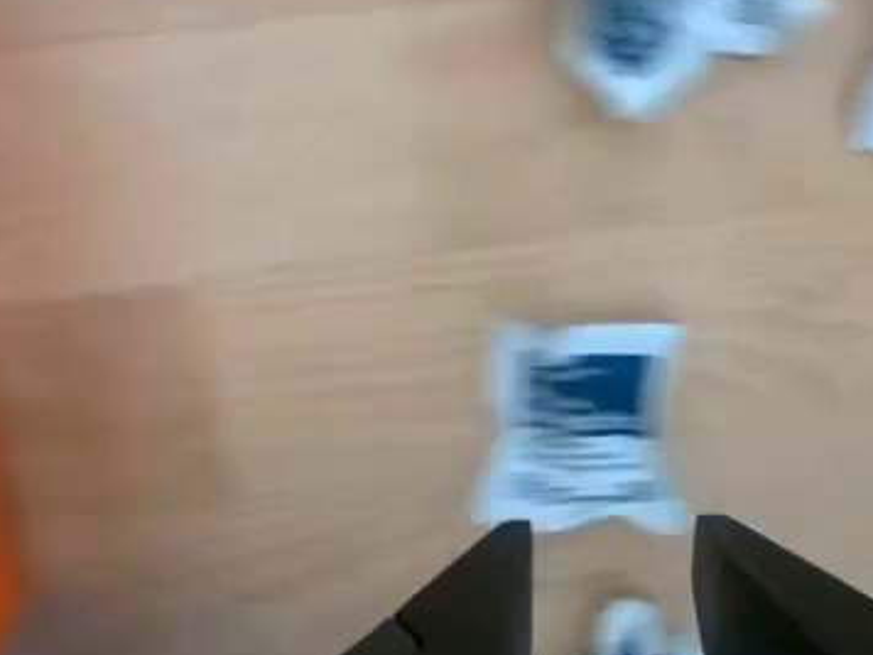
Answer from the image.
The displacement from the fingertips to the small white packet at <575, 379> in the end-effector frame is 2 millimeters to the left, 0 millimeters up and 72 millimeters forward.
